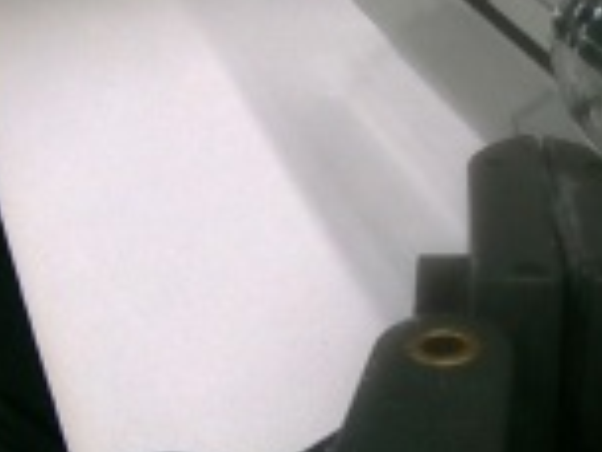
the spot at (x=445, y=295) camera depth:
8 centimeters
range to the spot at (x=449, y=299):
8 centimeters
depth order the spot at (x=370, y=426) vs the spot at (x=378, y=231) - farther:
the spot at (x=378, y=231)
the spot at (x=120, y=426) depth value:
14 centimeters
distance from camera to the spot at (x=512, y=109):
12 centimeters
